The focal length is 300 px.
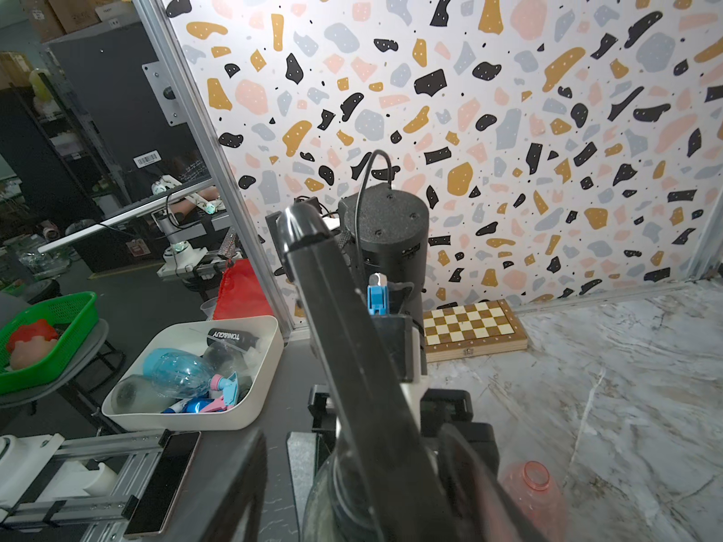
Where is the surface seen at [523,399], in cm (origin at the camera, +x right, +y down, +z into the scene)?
(29.3, 21.8, 56.2)

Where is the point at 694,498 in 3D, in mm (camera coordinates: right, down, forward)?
(439, 281, 417)

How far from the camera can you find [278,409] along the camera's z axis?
25.08 inches

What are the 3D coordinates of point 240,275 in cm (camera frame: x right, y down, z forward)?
(-33.6, 1.2, 83.0)

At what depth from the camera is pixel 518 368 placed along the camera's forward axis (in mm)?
614

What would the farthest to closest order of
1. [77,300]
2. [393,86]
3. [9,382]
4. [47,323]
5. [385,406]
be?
1. [77,300]
2. [47,323]
3. [9,382]
4. [393,86]
5. [385,406]

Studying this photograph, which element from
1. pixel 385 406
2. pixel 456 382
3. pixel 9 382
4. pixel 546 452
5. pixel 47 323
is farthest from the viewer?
pixel 47 323

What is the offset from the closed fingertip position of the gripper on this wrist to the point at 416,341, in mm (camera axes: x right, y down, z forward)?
(24, -25, 24)

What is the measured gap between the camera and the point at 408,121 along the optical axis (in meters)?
0.594

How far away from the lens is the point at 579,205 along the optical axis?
67.5 cm

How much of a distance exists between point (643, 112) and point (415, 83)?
0.431m

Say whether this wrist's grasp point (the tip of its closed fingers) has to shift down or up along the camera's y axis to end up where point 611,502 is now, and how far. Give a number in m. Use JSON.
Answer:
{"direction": "down", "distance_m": 0.245}

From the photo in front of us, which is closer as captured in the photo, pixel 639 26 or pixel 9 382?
pixel 639 26

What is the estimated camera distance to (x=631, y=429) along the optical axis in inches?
19.41

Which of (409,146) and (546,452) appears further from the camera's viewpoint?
(409,146)

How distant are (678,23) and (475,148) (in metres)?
0.345

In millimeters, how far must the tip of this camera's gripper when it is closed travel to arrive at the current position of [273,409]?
617

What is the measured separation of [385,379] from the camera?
0.064 metres

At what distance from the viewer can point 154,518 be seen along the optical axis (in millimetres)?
513

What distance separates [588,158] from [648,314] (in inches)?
12.98

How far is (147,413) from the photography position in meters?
0.609

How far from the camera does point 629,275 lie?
2.499ft

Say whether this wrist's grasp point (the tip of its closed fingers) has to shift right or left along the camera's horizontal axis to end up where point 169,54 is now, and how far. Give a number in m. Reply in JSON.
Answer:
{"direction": "left", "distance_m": 0.323}

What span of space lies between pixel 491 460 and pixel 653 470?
0.486 m

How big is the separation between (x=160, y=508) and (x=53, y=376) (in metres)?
0.742

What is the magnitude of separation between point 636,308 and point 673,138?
1.052 feet

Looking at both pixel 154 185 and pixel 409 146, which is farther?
pixel 154 185
